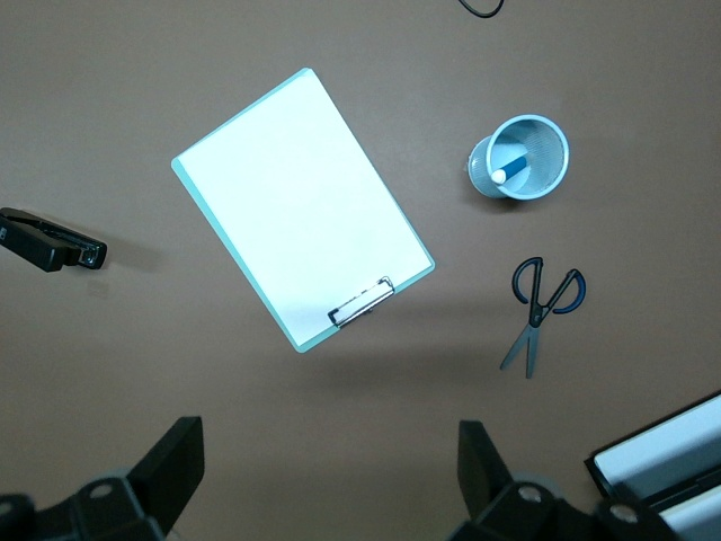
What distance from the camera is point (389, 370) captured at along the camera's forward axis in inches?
23.46

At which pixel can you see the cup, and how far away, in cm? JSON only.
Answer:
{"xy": [553, 138], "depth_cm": 47.3}

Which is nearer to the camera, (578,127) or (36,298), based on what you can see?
(578,127)

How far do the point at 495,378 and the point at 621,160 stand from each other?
0.328 metres

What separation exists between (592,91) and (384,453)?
552 mm

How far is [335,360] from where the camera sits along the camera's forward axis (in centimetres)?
59.7

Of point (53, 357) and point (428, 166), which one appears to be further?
point (53, 357)

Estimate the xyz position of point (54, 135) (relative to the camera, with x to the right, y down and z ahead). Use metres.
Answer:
(-0.411, -0.182, 0.575)

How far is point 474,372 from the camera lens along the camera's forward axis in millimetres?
592

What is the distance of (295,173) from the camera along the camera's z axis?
57.0cm

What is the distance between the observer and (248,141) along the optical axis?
0.568m

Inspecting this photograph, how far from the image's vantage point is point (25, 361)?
60.9 centimetres

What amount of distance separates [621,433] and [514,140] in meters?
0.424

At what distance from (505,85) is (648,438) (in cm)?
50.2

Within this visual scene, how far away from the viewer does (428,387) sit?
1.957 ft

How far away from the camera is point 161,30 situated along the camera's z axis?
1.829 ft

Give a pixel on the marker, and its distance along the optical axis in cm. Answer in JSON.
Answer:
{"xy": [514, 171], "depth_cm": 53.8}

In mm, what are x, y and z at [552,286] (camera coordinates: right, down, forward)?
(252, 19, 577)
